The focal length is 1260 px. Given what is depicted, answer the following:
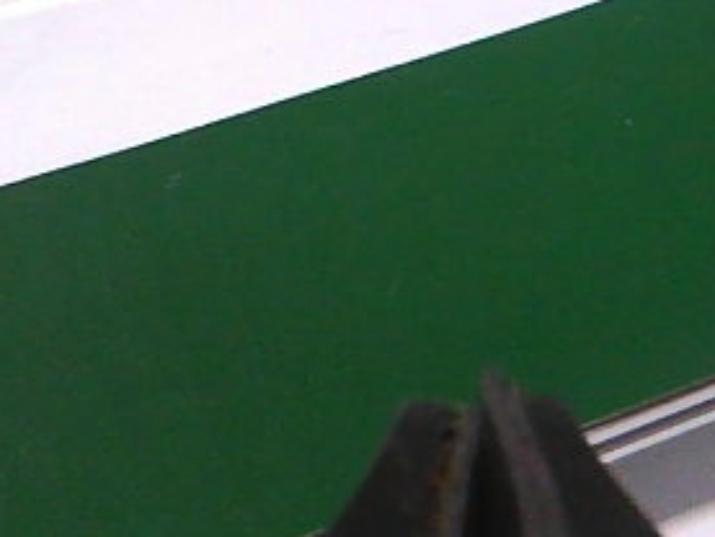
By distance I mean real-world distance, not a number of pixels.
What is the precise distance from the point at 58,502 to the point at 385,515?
251mm

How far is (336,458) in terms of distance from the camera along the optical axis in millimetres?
330

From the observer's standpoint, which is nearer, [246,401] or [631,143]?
[246,401]

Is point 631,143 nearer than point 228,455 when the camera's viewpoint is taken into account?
No

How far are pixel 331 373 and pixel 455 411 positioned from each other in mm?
232

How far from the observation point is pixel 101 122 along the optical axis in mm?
511

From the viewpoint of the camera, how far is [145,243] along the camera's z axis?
38.0 cm

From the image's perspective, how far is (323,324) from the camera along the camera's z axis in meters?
0.356

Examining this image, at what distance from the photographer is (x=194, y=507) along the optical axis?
0.327m

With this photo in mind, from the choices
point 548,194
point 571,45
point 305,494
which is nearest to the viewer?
point 305,494

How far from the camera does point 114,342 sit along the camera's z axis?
0.360m

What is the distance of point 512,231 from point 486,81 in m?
0.063

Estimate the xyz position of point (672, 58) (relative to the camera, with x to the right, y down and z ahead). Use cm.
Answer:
(10.3, -6.9, 40.5)

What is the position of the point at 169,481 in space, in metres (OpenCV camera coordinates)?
(-0.047, 0.054, 0.332)

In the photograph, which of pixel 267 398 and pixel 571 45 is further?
pixel 571 45

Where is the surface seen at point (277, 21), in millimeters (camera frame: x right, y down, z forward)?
(-34, -105, 538)

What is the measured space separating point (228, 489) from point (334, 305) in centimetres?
6.0

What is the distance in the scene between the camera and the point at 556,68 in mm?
407

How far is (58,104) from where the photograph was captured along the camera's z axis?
520 millimetres

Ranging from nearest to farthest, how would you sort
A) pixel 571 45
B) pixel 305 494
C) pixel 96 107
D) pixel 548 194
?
pixel 305 494 < pixel 548 194 < pixel 571 45 < pixel 96 107

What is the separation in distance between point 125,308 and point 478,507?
0.871 feet

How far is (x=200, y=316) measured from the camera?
0.362 meters
